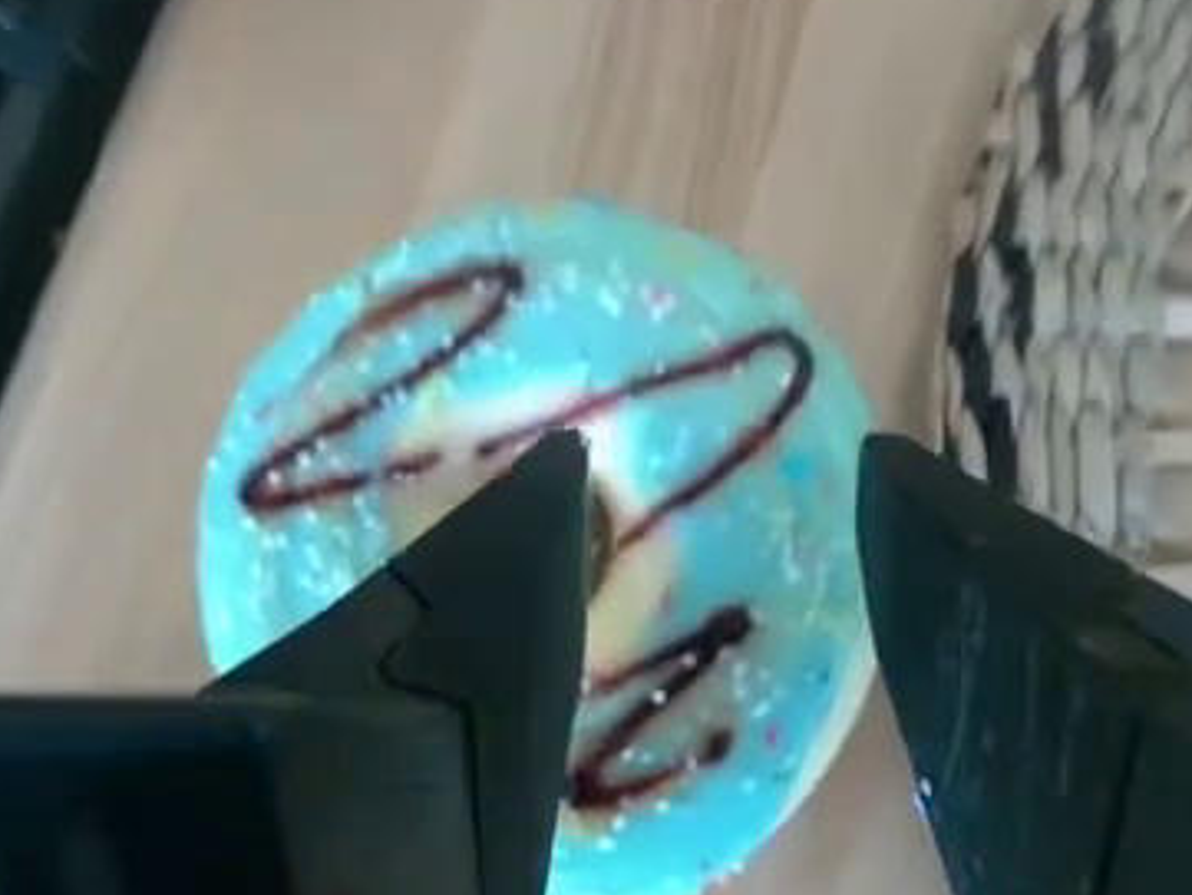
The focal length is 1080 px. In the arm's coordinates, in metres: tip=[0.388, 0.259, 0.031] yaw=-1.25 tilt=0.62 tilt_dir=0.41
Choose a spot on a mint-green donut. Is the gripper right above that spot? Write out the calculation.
Mint-green donut: pixel (427, 401)
Spot straight below the gripper: (719, 518)
Error right in the image ~ -0.032 m
Error up in the image ~ 0.013 m
Image right, in the arm's axes = (cos(yaw), sin(yaw)) = (cos(-1.25), sin(-1.25)) = (0.315, -0.949)
Image up, in the arm's axes = (-sin(yaw), cos(yaw)) = (0.949, 0.315)
Move = error right * image right + error up * image up = -0.032 * (0.315, -0.949) + 0.013 * (0.949, 0.315) = (0.002, 0.034) m
Goal = tip + move = (0.388, 0.259) + (0.002, 0.034) = (0.390, 0.293) m
Length of the move = sqrt(0.002**2 + 0.034**2) = 0.034 m
Lined up (within 0.02 m)? 0.034 >= 0.02, so no
